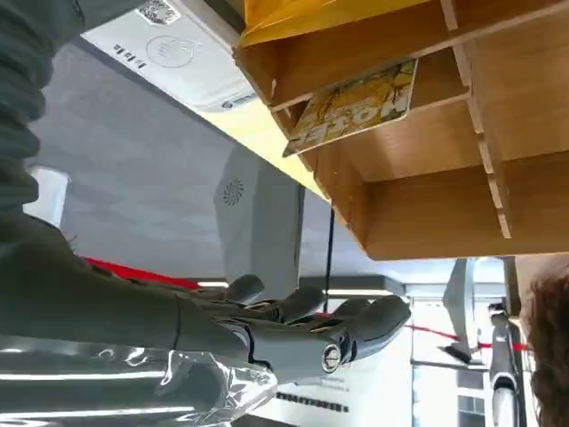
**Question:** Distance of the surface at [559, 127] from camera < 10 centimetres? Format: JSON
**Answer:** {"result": false}

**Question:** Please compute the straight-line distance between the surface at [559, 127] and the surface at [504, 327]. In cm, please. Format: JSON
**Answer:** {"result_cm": 171.8}

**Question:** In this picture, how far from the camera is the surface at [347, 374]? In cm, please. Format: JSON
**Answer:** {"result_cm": 457.4}

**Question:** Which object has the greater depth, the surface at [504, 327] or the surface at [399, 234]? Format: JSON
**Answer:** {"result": "surface at [504, 327]"}

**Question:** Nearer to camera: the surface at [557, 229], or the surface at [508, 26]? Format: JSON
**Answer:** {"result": "surface at [508, 26]"}

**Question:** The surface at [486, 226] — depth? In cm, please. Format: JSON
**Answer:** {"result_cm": 23.9}

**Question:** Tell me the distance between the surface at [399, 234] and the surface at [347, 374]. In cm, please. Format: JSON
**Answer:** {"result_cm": 475.4}

